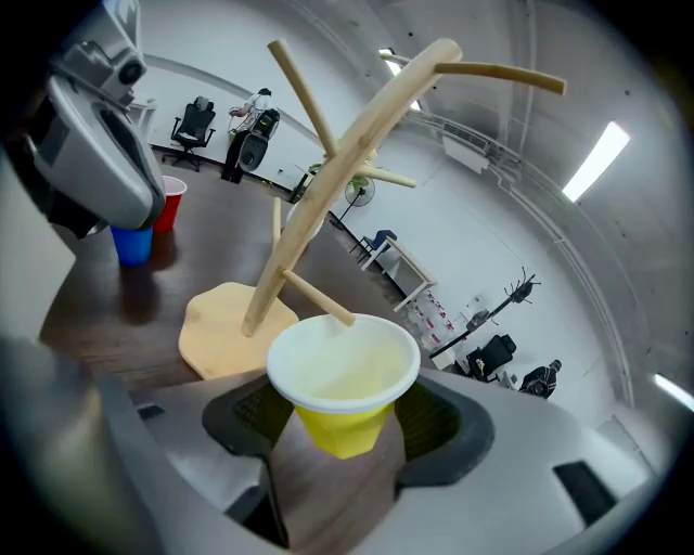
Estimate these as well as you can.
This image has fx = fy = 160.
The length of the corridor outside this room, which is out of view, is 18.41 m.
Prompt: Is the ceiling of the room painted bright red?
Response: No, the ceiling is not bright red; it appears grey and white.

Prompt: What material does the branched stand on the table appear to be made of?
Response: The branched stand appears to be made of wood.

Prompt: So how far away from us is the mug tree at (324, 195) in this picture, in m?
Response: 0.09 meters.

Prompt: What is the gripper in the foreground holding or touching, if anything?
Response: A yellow cup

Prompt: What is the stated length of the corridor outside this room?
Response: 18.41 m

